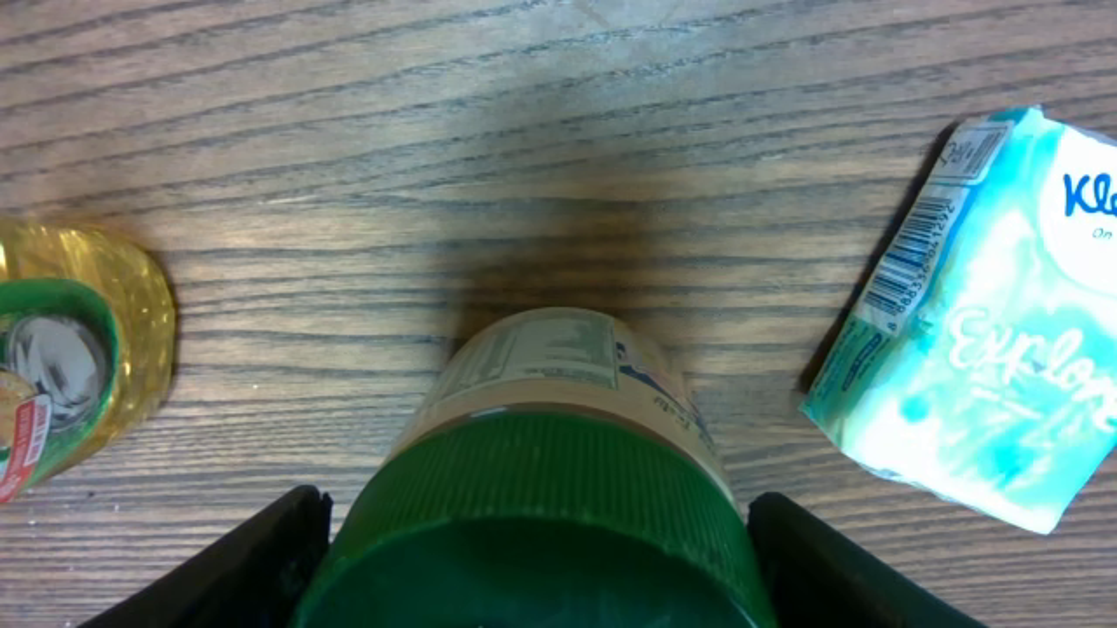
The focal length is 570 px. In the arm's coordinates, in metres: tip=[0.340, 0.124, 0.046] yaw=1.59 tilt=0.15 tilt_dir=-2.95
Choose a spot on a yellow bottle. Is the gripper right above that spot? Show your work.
Yellow bottle: at (88, 306)
Spot straight below the gripper: (559, 388)
Gap right in the picture ≈ -0.103 m
Gap up in the picture ≈ 0.027 m
Picture right, in the arm's axes = (cos(yaw), sin(yaw)) = (cos(1.59), sin(1.59)) = (-0.019, 1.000)
Picture up, in the arm's axes = (-sin(yaw), cos(yaw)) = (-1.000, -0.019)
Move = gap right × picture right + gap up × picture up = -0.103 × (-0.019, 1.000) + 0.027 × (-1.000, -0.019) = (-0.025, -0.104) m
New position = tip + move = (0.340, 0.124) + (-0.025, -0.104) = (0.315, 0.020) m
Length of the move = √((-0.025)² + (-0.104)²) = 0.107 m
Lined up (within 0.02 m)? 0.107 ≥ 0.02, so no
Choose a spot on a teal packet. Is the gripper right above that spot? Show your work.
Teal packet: at (964, 393)
Spot straight below the gripper: (559, 388)
Gap right in the picture ≈ 0.082 m
Gap up in the picture ≈ 0.012 m
Picture right, in the arm's axes = (cos(yaw), sin(yaw)) = (cos(1.59), sin(1.59)) = (-0.019, 1.000)
Picture up, in the arm's axes = (-sin(yaw), cos(yaw)) = (-1.000, -0.019)
Move = gap right × picture right + gap up × picture up = 0.082 × (-0.019, 1.000) + 0.012 × (-1.000, -0.019) = (-0.014, 0.082) m
New position = tip + move = (0.340, 0.124) + (-0.014, 0.082) = (0.326, 0.206) m
Length of the move = √((-0.014)² + 0.082²) = 0.083 m
Lined up (within 0.02 m)? 0.083 ≥ 0.02, so no
